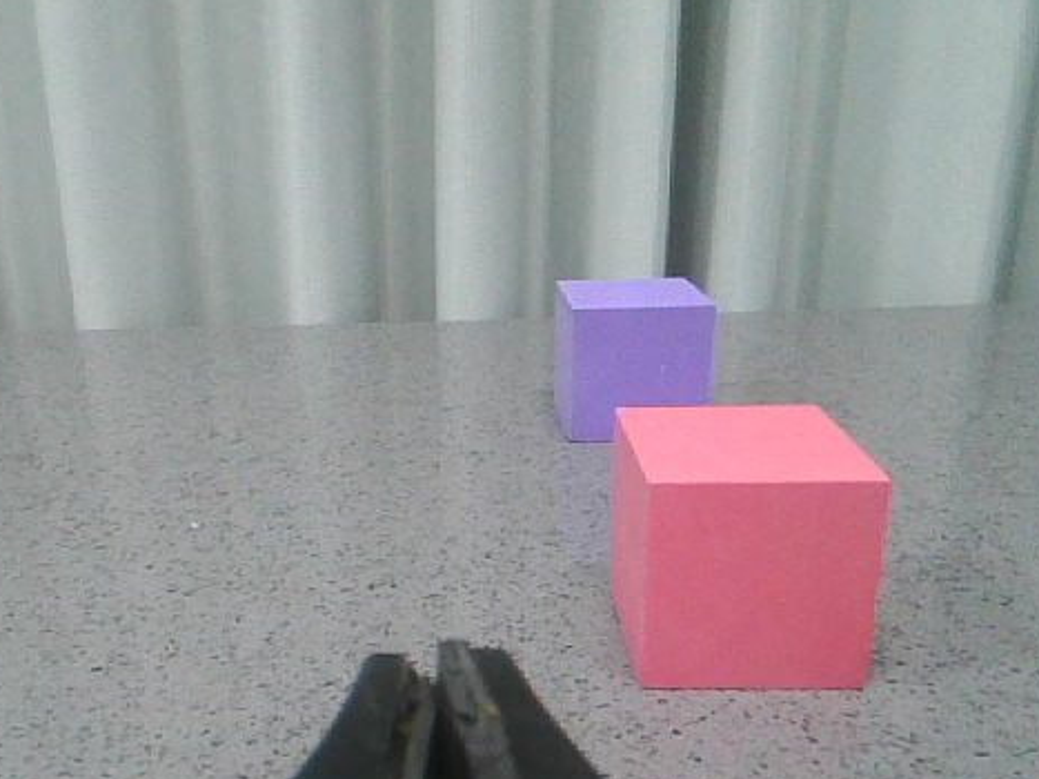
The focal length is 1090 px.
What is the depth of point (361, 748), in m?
0.096
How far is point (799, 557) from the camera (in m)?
0.281
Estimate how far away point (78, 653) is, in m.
0.323
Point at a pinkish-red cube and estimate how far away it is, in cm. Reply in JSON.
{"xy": [748, 508], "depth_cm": 27.7}
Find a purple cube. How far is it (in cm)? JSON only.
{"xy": [635, 337], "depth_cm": 46.4}
